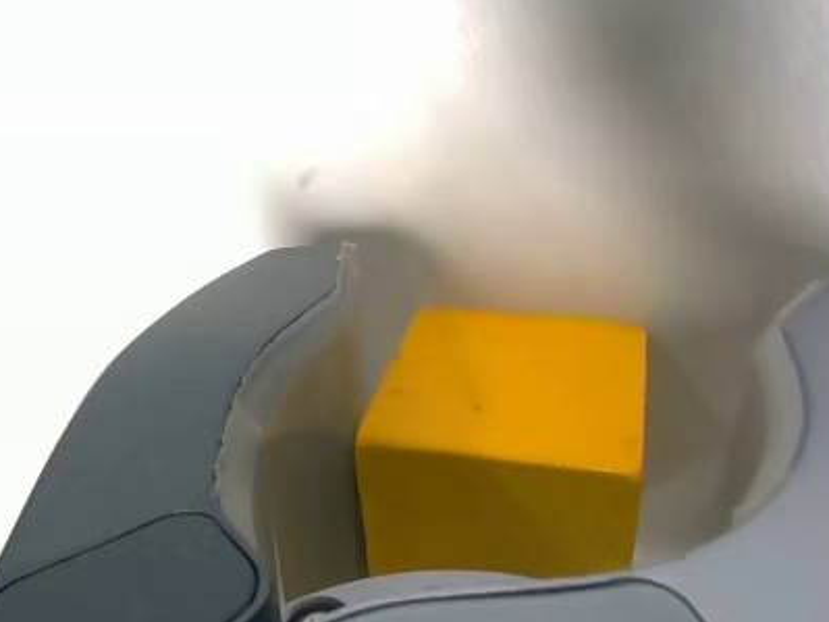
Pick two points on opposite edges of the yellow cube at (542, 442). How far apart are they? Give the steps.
Real size ≈ 4.0 cm
Opposite edges: (358, 440), (645, 444)
Size in pixels = √((645 - 358)² + (444 - 440)²) = 287 px
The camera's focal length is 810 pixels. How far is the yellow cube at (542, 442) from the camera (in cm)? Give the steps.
Distance = focal length × real size / size in pixels = 810 × 4.0 / 287 = 11.3 cm
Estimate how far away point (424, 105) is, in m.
0.131
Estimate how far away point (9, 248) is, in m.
0.178
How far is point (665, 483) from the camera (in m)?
0.154
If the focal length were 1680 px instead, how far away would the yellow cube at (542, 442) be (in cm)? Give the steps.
Distance = focal length × real size / size in pixels = 1680 × 4.0 / 287 = 23.4 cm
